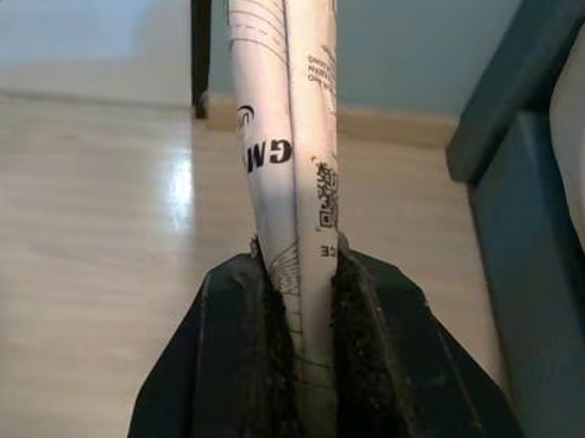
Query: which is deeper the point at (56, 195) or the flattened white wrapper at pixel (289, 87)
(A) the flattened white wrapper at pixel (289, 87) (B) the point at (56, 195)
Result: B
Query: So is the point at (413, 310) further from the camera than 5 cm, would you say?
(A) No (B) Yes
Result: B
Query: How much more distant from the viewpoint is the point at (573, 24) than the point at (348, 401)?
(A) 65.3 cm (B) 32.4 cm (C) 16.1 cm (D) 131.4 cm
Result: A
